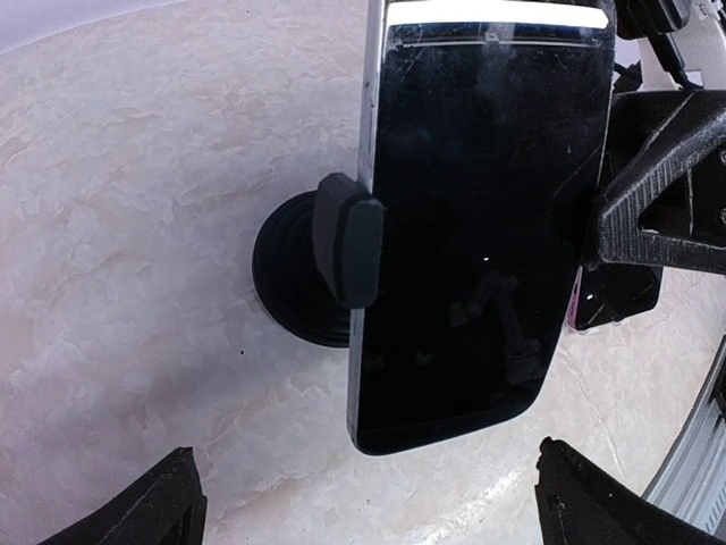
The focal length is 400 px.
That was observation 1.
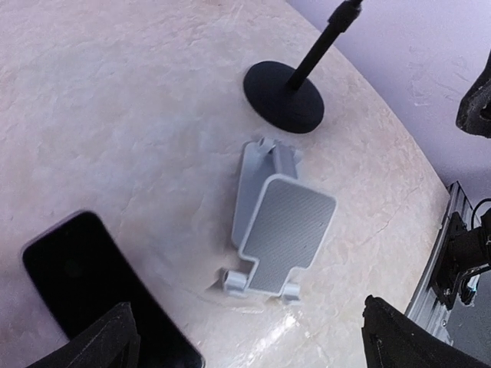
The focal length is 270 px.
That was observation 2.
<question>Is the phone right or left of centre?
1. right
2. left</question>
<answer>2. left</answer>
